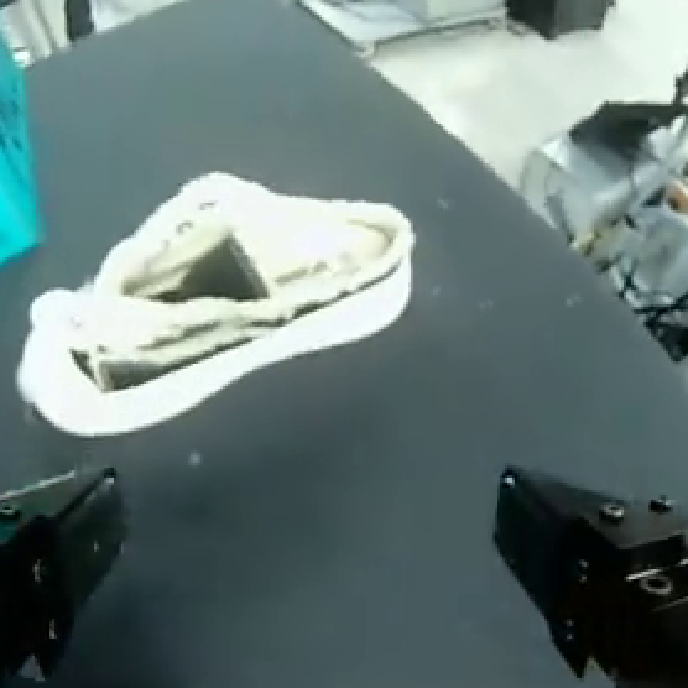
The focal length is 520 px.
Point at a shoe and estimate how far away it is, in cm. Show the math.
Position in the image: (238, 280)
Opposite edges: (171, 201), (243, 375)
Size in the image = sqrt((243 - 171)**2 + (375 - 201)**2) = 188 px
Actual size ~ 11.5 cm
Distance = focal length * actual size / size in the image = 520 * 11.5 / 188 = 31.8 cm
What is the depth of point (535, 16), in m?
1.89
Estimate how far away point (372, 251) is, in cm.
34.4
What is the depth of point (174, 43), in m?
0.61
